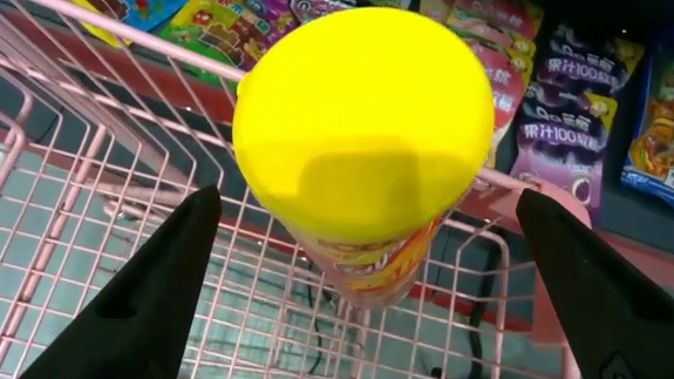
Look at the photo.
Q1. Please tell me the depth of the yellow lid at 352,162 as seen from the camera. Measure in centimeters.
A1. roughly 8.8 centimeters

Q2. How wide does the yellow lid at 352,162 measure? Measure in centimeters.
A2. roughly 6.3 centimeters

